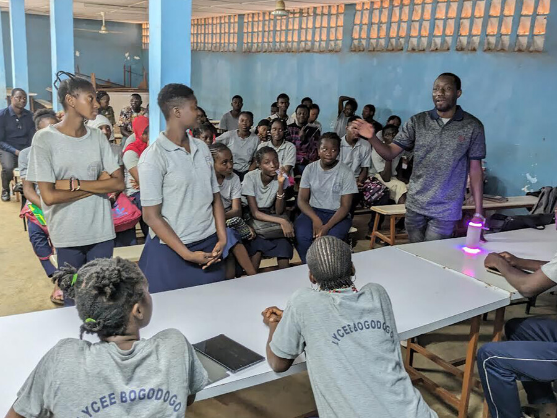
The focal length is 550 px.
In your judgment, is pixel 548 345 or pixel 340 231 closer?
pixel 548 345

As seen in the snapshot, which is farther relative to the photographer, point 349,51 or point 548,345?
point 349,51

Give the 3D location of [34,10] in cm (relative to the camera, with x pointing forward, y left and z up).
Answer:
(1498, 663, 540)

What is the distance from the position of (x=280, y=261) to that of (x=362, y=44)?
5.33 m

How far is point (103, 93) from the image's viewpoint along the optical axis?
7556 millimetres

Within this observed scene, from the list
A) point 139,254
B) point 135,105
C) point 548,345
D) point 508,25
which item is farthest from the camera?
point 135,105

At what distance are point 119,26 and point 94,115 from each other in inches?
647

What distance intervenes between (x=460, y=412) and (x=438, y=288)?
28.0 inches

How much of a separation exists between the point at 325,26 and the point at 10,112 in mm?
5292

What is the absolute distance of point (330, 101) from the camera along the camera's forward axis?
31.9 ft

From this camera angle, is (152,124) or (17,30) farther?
(17,30)

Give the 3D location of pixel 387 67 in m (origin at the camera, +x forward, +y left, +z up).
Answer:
(8.21, -1.63, 2.11)

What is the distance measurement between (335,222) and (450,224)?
3.25 feet

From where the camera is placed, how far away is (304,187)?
14.6ft

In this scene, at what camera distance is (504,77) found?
21.3ft

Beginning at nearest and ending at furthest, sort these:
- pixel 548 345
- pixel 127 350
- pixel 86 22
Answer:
pixel 127 350 → pixel 548 345 → pixel 86 22

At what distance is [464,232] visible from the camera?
4.83 metres

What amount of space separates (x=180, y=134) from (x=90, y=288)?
1.29 meters

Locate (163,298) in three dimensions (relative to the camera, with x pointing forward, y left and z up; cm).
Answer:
(243, 51, -40)

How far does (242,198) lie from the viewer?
180 inches

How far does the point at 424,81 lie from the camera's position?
7.59 metres

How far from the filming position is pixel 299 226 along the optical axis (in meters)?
4.47

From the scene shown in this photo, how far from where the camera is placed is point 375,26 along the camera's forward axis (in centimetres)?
830
